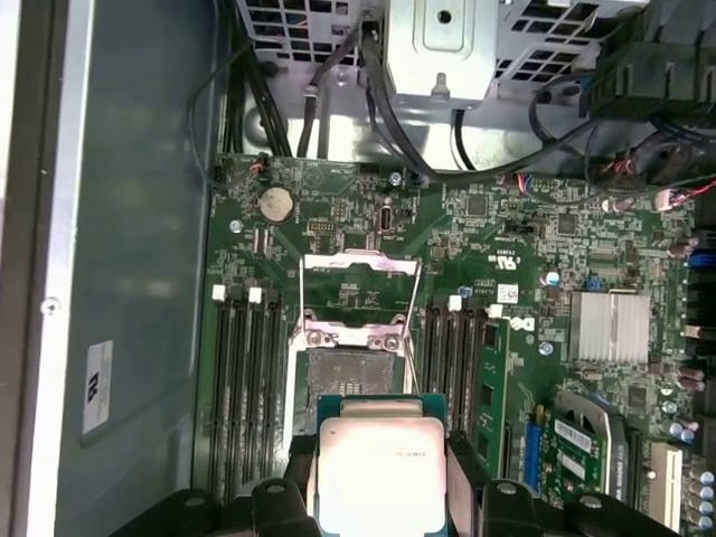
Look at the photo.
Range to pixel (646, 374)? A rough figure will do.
Roughly 278mm from the viewpoint.
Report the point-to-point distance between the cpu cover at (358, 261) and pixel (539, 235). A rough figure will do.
It comes to 128mm.
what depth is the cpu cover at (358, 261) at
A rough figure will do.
It's 219mm away.
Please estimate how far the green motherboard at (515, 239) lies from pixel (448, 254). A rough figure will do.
I get 43mm.
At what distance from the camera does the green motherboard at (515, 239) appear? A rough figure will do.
That's 276mm.
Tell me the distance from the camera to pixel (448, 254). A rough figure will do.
Depth: 274mm.
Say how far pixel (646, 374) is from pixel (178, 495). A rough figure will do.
It's about 284mm.
